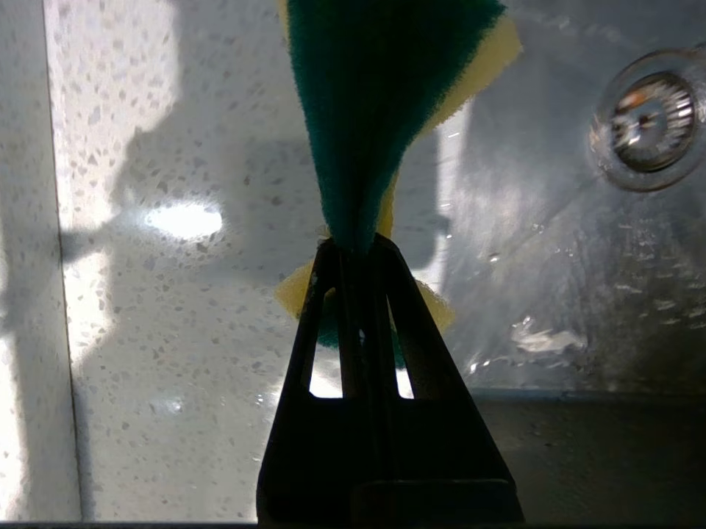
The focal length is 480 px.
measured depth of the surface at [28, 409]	6 inches.
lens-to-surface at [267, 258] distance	8 inches.
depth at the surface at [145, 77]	7 inches.
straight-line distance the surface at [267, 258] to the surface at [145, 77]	3 inches.
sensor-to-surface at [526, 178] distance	17 inches.
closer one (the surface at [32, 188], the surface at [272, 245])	The surface at [32, 188].
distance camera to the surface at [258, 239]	8 inches.
